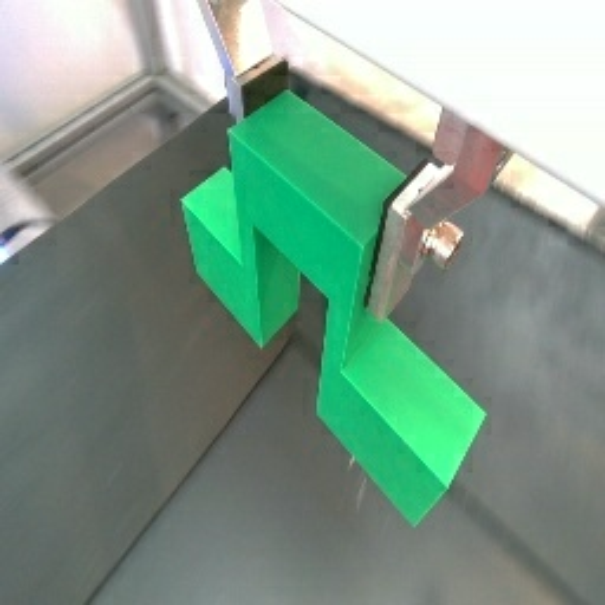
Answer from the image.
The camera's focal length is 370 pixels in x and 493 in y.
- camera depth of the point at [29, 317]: 28.9 centimeters
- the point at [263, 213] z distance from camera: 15.2 centimeters
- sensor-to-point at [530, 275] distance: 33.2 centimeters
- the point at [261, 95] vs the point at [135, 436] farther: the point at [135, 436]
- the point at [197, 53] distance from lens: 69.6 centimeters
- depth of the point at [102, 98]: 69.5 centimeters
